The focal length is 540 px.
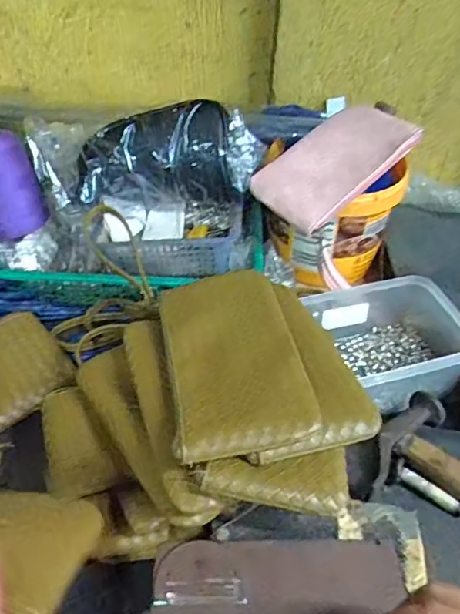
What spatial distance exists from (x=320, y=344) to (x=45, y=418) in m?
0.263

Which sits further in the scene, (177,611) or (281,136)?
(281,136)

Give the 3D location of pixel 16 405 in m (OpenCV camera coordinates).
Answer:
(-0.221, 0.102, 0.554)

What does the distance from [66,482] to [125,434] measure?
2.58 inches

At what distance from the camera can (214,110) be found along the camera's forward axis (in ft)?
2.006

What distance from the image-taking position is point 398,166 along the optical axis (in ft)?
2.285

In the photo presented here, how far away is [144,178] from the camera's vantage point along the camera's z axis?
2.098 feet

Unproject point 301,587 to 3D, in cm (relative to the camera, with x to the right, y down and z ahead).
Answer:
(5.1, 19.8, 38.0)

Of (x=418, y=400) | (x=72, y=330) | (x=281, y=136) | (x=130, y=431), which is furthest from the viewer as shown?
(x=281, y=136)

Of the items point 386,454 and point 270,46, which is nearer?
point 386,454

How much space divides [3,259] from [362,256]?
0.459m

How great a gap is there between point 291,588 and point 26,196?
0.514 m

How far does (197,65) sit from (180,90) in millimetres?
44

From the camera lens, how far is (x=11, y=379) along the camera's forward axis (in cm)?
56.8

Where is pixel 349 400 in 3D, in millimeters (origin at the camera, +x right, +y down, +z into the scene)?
(96, 75, 431)

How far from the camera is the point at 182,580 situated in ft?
1.239

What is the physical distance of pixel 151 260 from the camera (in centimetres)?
63.0

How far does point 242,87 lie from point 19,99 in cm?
34.1

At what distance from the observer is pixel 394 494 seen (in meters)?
0.489

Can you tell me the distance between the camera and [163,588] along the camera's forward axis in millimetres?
374

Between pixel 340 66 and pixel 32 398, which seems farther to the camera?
pixel 340 66

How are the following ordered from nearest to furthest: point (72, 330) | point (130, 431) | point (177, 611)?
1. point (177, 611)
2. point (130, 431)
3. point (72, 330)

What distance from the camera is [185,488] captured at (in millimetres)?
392
